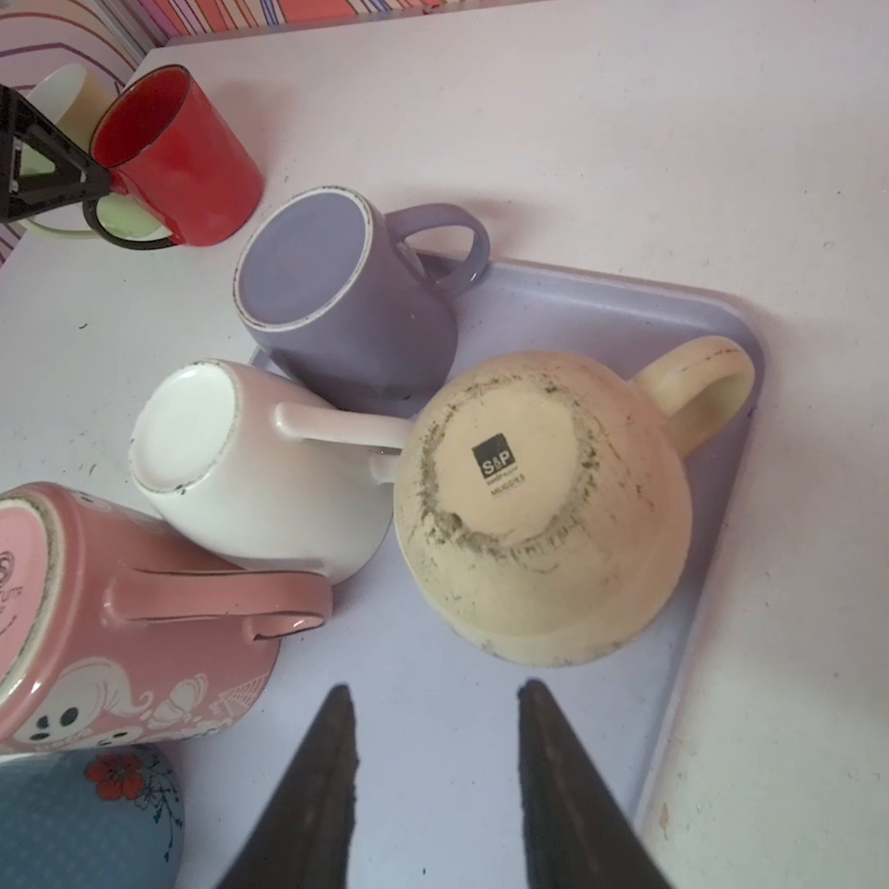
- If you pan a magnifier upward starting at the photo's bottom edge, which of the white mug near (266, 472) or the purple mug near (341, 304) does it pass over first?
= the white mug
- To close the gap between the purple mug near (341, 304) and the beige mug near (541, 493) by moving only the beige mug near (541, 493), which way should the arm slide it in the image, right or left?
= left
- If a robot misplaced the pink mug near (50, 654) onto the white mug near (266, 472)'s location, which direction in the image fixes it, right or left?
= left
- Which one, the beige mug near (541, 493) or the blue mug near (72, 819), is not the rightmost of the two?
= the blue mug
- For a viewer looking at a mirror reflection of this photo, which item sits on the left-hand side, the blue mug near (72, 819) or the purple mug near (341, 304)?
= the purple mug
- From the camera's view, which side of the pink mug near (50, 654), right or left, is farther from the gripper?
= left
